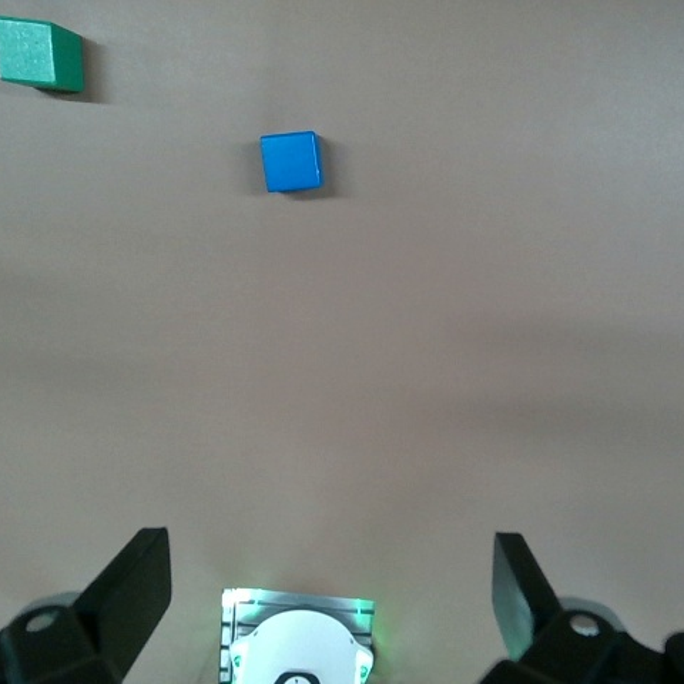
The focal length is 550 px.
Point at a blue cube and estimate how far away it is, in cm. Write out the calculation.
Position in the image: (289, 161)
Edges: (289, 132), (295, 192)
Apparent size = sqrt((295 - 289)^2 + (192 - 132)^2) = 60 px
Real size: about 5.2 cm
Depth = focal length * real size / apparent size = 550 * 5.2 / 60 = 47.7 cm
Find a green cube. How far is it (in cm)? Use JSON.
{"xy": [39, 52], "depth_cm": 46.5}
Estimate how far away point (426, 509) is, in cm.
66.8
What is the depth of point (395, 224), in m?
0.564
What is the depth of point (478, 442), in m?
0.642
